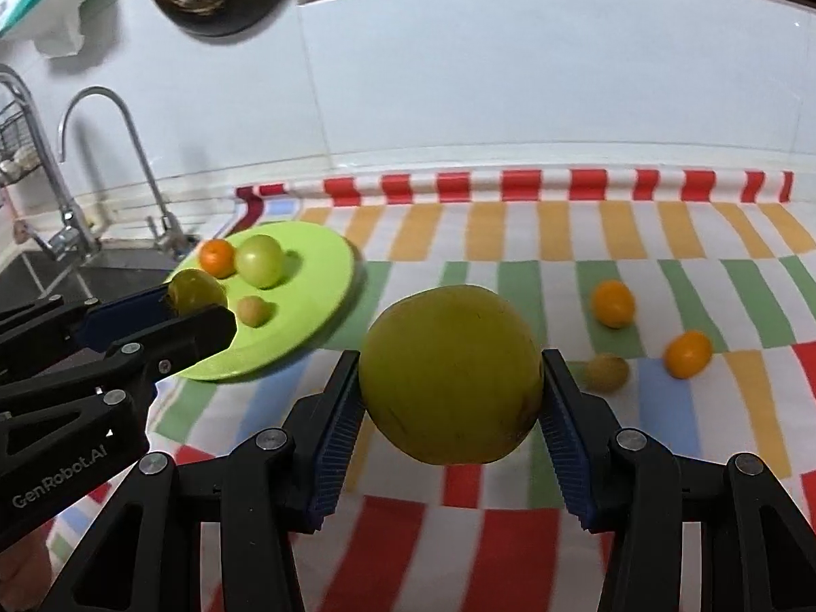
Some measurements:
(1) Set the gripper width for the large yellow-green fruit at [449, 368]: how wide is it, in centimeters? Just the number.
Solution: 4.5
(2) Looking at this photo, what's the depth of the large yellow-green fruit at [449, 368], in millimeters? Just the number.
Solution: 91
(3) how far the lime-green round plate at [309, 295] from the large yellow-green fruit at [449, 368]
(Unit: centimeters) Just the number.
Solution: 29.1
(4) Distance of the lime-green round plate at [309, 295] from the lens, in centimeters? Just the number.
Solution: 35.4
